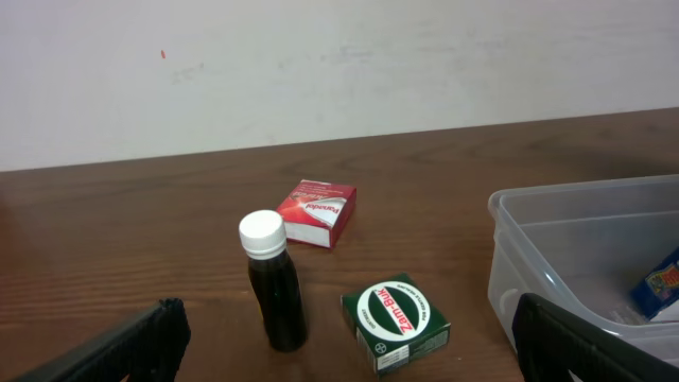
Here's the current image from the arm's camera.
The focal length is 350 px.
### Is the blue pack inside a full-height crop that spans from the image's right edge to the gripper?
Yes

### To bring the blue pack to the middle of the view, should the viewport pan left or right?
Right

